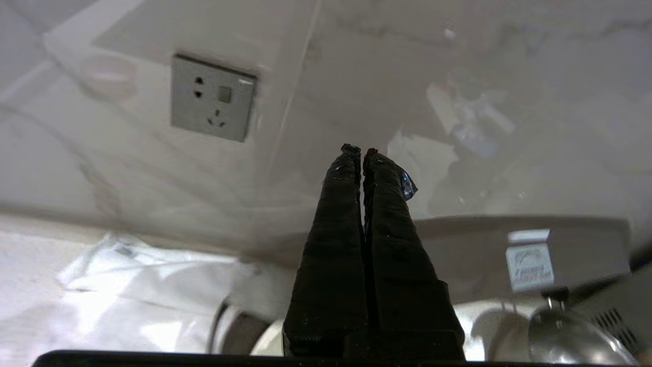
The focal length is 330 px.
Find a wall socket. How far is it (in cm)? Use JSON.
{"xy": [213, 98], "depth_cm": 39.3}
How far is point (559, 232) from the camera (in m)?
0.603
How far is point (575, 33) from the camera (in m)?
0.367
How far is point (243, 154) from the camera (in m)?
0.451
